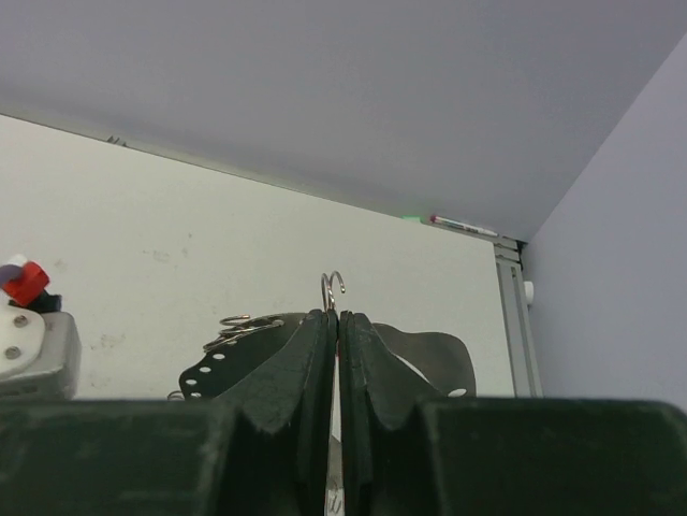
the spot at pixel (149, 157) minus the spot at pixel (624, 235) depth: 17 cm
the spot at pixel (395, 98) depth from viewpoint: 70 cm
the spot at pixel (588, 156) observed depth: 73 cm
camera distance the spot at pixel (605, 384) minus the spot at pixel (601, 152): -14 cm
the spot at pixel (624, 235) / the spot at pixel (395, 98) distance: 37 cm
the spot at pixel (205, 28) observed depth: 66 cm
